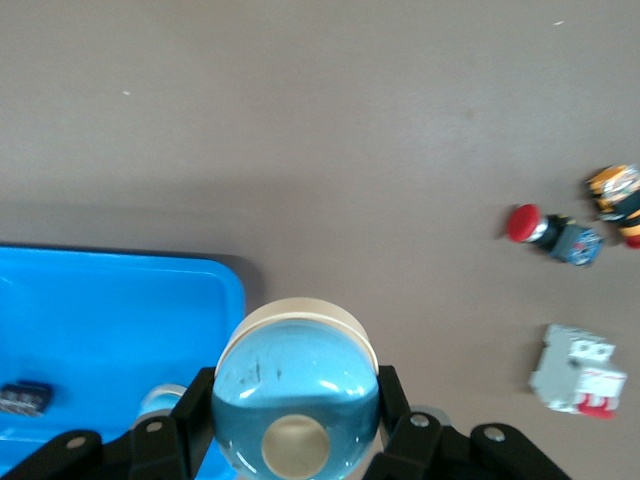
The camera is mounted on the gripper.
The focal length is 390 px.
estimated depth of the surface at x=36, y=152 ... 384 millimeters
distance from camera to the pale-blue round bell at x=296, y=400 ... 117 millimeters
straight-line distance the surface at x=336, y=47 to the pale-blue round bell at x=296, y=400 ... 331 millimeters
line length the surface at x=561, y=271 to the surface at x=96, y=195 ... 481 millimeters
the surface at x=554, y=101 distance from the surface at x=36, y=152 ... 507 millimeters
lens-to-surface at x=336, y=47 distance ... 356 millimeters
